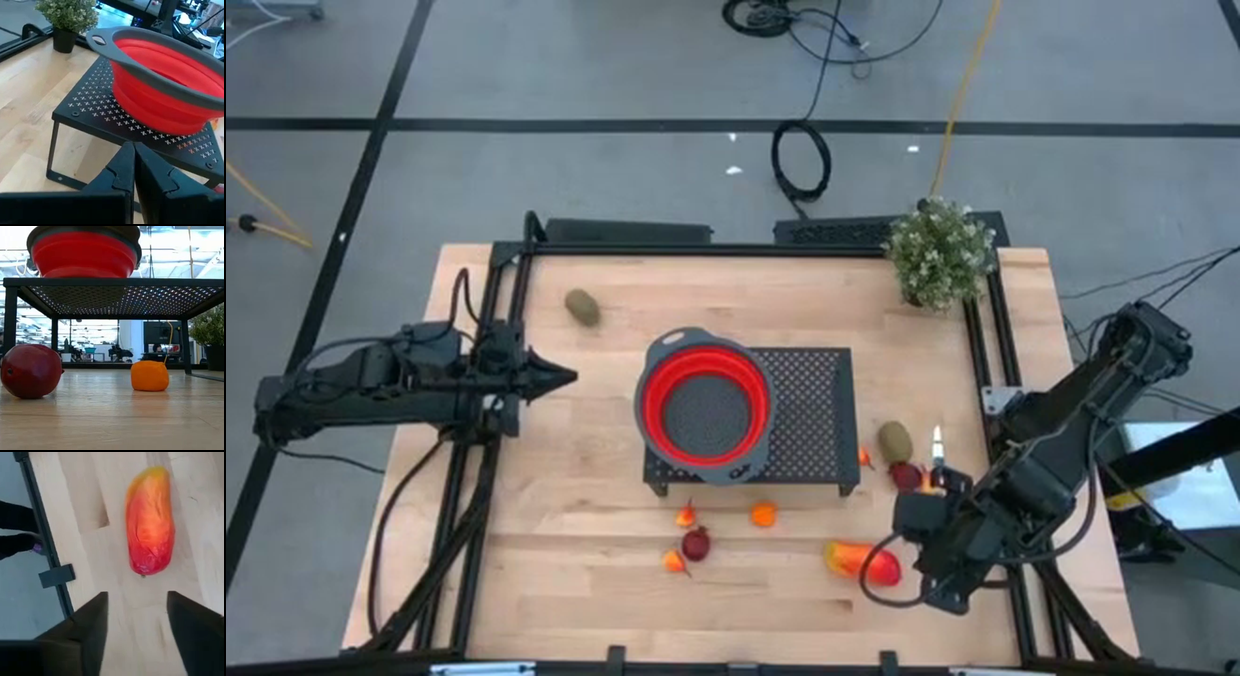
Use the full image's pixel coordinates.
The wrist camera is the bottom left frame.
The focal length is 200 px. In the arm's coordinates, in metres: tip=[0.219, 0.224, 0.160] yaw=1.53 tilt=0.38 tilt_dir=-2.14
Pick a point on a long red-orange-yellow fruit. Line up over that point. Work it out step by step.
Long red-orange-yellow fruit: pixel (149, 520)
Going straight down, the gripper lands at: (163, 564)
Offset right in the image: about -0.015 m
Offset up in the image: about 0.046 m
Image right, in the arm's axes = (cos(yaw), sin(yaw)) = (cos(1.53), sin(1.53)) = (0.041, 0.999)
Image up, in the arm's axes = (-sin(yaw), cos(yaw)) = (-0.999, 0.041)
Move = offset right * image right + offset up * image up = -0.015 * (0.041, 0.999) + 0.046 * (-0.999, 0.041) = (-0.047, -0.013) m
New position = tip + move = (0.219, 0.224) + (-0.047, -0.013) = (0.172, 0.211) m
Length of the move = sqrt((-0.047)^2 + (-0.013)^2) = 0.049 m
Lined up already (within 0.02 m)? 0.049 >= 0.02, so no
